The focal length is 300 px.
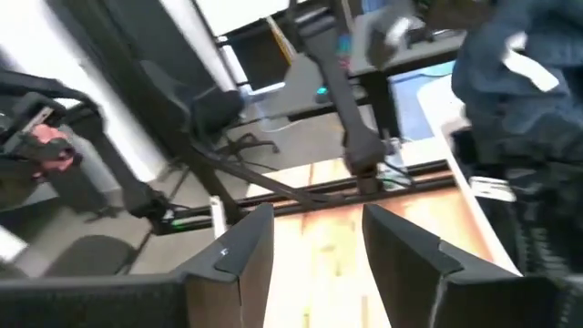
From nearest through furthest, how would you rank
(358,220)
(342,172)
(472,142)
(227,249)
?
(227,249) < (472,142) < (358,220) < (342,172)

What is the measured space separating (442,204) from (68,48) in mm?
3063

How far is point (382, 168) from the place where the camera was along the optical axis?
2.310 ft

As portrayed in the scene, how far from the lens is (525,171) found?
355mm

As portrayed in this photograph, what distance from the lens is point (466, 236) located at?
0.533 meters

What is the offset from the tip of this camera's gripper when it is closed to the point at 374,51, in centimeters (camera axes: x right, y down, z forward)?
(5.7, -11.6, 14.5)

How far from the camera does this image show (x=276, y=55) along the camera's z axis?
321.2cm

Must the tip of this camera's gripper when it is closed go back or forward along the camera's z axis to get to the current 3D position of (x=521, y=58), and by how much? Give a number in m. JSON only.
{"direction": "forward", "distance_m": 0.165}

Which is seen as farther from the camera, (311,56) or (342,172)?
(342,172)

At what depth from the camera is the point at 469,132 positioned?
454 mm

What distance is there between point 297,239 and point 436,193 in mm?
319

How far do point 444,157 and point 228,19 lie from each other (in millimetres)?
2883

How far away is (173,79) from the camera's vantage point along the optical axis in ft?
7.361

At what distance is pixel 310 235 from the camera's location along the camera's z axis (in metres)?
0.671

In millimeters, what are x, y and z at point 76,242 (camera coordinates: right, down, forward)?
(-1069, 378, 1426)

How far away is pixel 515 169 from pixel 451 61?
577mm

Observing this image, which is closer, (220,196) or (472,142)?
(472,142)

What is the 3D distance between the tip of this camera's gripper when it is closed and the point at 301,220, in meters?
0.620

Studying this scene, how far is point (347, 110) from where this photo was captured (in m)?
0.575

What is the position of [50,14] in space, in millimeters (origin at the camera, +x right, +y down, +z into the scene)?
(-1955, -1199, 2330)

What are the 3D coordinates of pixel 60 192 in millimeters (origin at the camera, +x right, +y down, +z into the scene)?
(-2317, 270, 2876)

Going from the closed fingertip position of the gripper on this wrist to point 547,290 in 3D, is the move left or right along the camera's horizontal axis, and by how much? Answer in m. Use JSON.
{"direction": "right", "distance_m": 0.022}

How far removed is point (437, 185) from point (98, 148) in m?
0.772

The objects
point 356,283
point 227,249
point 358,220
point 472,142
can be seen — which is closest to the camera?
point 227,249

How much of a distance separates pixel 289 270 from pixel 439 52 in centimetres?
70.1

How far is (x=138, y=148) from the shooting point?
9.643ft

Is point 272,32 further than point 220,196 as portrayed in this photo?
Yes
